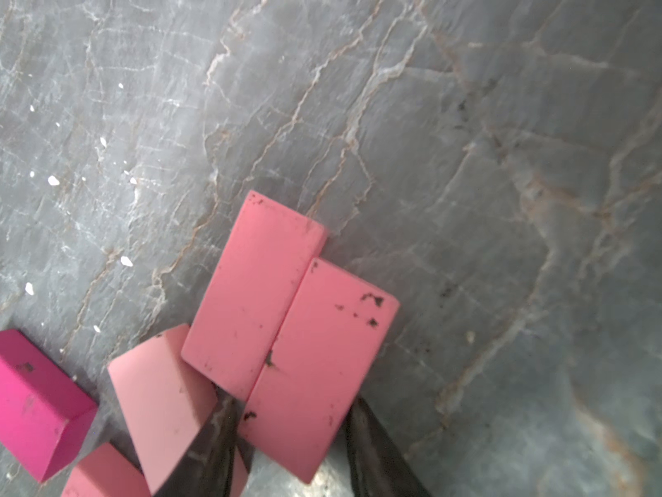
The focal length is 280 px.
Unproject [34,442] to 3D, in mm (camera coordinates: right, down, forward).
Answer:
(-119, 73, 97)

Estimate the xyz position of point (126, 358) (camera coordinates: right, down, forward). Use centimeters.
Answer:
(-7.4, 3.7, 9.2)

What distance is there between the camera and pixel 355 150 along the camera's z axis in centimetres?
9.9

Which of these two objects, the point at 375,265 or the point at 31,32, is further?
the point at 31,32

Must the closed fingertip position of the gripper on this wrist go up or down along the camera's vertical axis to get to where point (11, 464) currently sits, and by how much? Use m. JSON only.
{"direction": "down", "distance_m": 0.047}

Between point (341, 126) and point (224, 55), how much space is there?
56 mm

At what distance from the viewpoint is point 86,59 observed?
115 mm

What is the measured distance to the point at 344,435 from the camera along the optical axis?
3.81 inches

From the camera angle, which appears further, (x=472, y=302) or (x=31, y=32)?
(x=31, y=32)

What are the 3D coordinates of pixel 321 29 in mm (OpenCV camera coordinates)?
(-4, -75, 102)

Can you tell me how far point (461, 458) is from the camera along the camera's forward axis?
0.303 feet

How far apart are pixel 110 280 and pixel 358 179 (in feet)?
0.366

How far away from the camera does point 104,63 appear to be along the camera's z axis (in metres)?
0.114

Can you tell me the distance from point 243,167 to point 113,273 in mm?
72

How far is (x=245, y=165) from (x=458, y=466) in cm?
11.9

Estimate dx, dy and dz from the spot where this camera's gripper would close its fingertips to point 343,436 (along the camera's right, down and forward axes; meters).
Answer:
(0.016, 0.010, 0.003)

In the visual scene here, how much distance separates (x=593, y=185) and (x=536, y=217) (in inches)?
0.64

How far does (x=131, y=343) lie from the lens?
4.25 inches

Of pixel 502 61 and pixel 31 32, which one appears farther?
pixel 31 32

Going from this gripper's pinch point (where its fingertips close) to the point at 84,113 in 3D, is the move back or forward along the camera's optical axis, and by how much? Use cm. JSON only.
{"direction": "forward", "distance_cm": 2.0}

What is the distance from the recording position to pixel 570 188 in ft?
0.299

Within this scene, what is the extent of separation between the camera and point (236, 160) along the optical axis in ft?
0.343

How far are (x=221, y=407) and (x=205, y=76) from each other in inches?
4.51

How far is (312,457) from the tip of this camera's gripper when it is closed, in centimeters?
1.7

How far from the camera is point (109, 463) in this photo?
10.3cm
